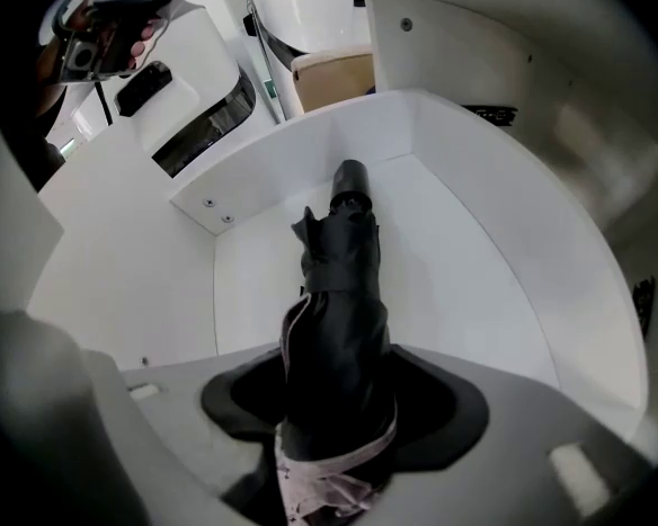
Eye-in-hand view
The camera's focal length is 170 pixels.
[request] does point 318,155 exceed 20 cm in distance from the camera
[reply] No.
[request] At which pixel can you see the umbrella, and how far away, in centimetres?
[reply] 336,301, 9.6 cm
